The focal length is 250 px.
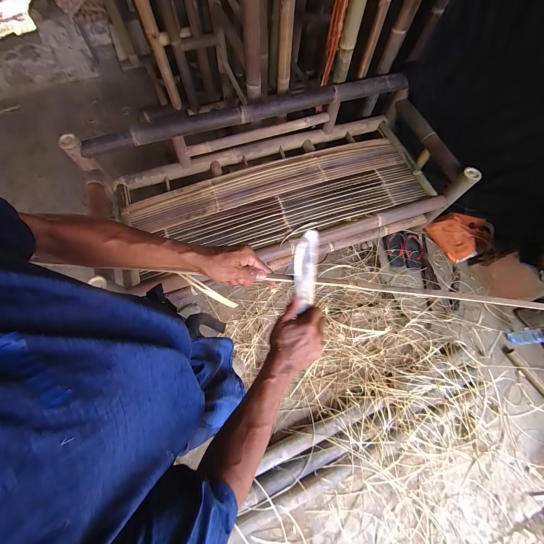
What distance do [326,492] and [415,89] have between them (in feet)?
6.939

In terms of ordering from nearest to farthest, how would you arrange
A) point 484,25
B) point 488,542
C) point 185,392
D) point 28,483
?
1. point 28,483
2. point 185,392
3. point 488,542
4. point 484,25

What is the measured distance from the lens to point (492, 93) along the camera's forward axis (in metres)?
1.270

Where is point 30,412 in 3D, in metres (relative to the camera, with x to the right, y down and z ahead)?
(-0.159, 0.092, 0.162)

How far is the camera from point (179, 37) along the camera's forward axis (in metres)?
1.509

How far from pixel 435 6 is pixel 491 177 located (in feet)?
2.740

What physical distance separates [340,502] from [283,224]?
1195mm

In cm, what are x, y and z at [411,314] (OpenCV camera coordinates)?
(72.1, 21.7, 127.5)

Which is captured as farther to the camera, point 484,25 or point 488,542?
point 484,25

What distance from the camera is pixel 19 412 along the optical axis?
15.8 cm

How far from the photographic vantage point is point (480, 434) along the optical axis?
1.071 metres

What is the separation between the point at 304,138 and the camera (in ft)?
4.448

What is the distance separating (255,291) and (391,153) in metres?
1.028

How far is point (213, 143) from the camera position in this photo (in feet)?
4.122

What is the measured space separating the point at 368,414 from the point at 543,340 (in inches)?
32.88

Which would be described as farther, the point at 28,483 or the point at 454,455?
the point at 454,455

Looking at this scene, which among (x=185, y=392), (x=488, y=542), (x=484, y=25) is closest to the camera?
(x=185, y=392)

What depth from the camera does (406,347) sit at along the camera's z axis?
121.6 cm

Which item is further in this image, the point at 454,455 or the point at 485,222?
the point at 485,222

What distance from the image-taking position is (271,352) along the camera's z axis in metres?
0.444

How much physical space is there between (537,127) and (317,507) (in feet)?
6.295

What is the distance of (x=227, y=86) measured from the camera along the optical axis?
1.709 m

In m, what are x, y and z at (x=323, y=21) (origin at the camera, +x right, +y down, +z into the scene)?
(0.284, -1.384, 1.370)
